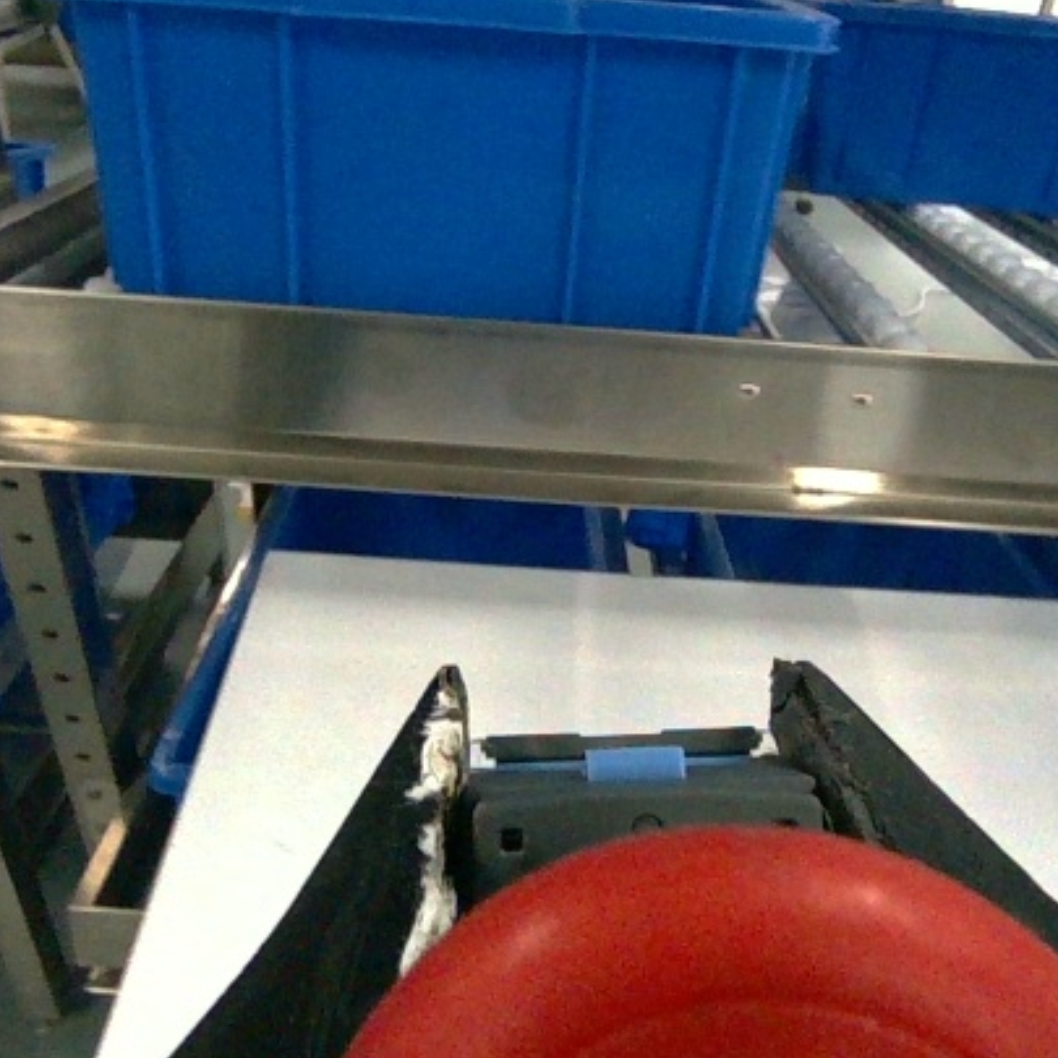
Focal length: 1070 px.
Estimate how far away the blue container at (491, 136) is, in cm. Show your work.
True span ≈ 31.4 cm
Edge pixels: (93, 108), (786, 158)
Span in pixels = √((786 - 93)² + (158 - 108)²) = 695 px
Depth = focal length · true span / span in pixels = 1070 · 31.4 / 695 = 48.3 cm
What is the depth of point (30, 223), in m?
0.637
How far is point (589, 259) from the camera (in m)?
0.507
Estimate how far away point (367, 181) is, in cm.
48.7
